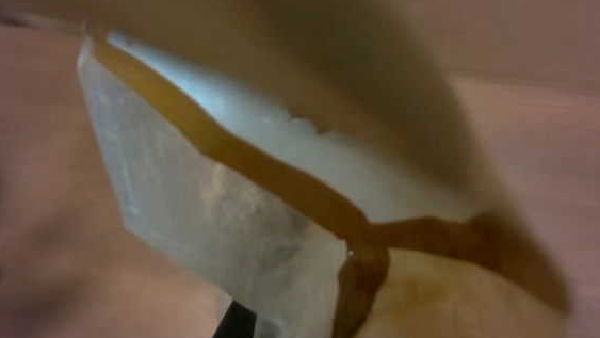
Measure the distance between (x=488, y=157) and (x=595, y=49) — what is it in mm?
164

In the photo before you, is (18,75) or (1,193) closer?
(1,193)

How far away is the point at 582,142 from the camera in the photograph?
44.6cm

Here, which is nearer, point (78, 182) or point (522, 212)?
point (522, 212)

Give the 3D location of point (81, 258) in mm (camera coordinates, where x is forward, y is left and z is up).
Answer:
(490, 321, -132)

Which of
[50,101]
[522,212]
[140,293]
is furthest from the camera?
[50,101]

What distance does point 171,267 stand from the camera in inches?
18.41

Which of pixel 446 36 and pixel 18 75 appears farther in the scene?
pixel 18 75

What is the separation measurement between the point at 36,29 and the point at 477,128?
2.712 feet

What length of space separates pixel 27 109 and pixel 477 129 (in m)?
0.75

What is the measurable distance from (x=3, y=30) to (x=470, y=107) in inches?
35.19

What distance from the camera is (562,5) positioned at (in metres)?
0.37

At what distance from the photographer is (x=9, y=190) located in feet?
1.80

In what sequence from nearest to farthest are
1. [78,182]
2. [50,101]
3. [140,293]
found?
[140,293] → [78,182] → [50,101]

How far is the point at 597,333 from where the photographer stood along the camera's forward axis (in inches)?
14.96

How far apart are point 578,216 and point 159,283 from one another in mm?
531

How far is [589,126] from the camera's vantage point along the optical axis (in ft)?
1.48

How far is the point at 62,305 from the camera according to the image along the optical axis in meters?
0.47

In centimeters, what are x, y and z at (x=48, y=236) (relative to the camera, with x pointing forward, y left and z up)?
(51.0, 38.6, -10.3)

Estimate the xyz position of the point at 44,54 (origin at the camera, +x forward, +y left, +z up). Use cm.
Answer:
(64.0, 49.4, 22.1)

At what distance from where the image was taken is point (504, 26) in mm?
414

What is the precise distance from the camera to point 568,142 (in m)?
0.45

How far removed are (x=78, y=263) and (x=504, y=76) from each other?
0.67 meters
